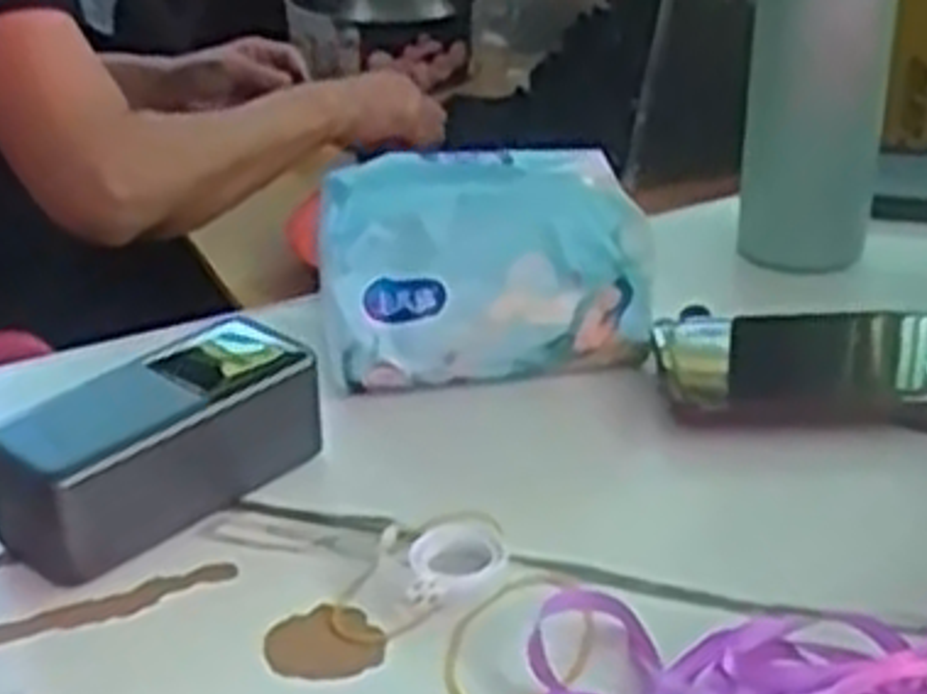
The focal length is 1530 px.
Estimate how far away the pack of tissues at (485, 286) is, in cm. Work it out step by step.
Edge pixels: (317, 271), (653, 271)
True span ≈ 15.1 cm
Span in pixels = 653 - 317 = 336 px
Distance from the camera = focal length × true span / span in pixels = 1530 × 15.1 / 336 = 68.8 cm
